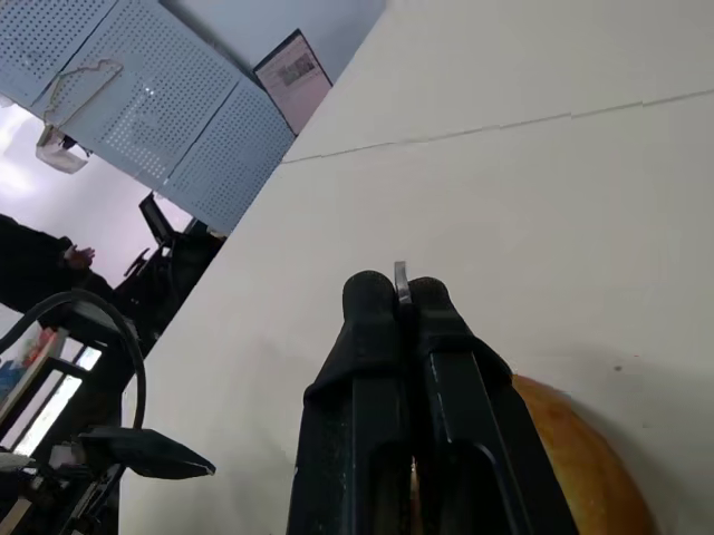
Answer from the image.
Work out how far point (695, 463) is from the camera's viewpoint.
117 mm

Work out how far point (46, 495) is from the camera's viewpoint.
213 mm

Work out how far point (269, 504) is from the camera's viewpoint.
236 mm

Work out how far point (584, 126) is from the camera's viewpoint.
220 mm

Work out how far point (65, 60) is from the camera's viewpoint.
1164 mm

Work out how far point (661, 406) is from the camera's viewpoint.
129 mm

